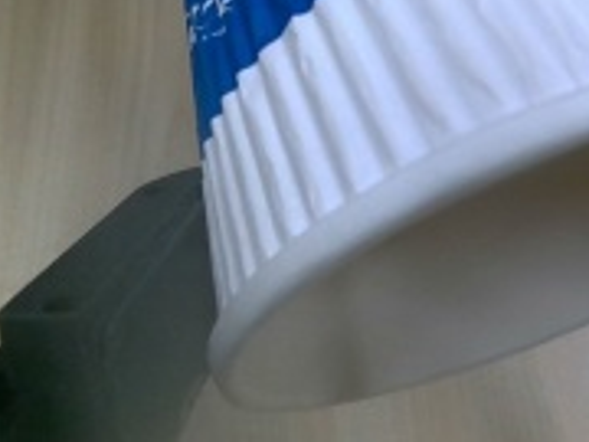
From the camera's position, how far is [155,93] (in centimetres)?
24.0

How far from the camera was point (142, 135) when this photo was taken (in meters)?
0.23

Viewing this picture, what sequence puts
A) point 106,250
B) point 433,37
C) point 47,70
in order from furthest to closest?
point 47,70 → point 106,250 → point 433,37

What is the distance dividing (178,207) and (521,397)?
12.2 centimetres

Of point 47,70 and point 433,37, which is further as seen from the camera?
point 47,70

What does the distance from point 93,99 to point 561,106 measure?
21.5cm

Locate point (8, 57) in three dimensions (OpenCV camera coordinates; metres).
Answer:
(-0.094, -0.056, 0.259)

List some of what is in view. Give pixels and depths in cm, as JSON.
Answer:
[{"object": "cup", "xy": [476, 44], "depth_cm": 5.1}]

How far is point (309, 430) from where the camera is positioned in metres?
0.18

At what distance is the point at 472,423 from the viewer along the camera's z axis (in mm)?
173

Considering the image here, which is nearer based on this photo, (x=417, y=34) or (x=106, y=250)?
(x=417, y=34)

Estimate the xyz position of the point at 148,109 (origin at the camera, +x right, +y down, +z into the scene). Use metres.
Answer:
(-0.045, -0.036, 0.237)

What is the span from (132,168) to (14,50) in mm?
70

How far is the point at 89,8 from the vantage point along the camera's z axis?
263 millimetres

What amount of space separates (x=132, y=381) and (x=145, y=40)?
0.20m

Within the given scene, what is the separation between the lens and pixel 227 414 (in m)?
0.19

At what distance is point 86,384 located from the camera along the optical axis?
0.219ft

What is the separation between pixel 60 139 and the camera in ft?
0.78
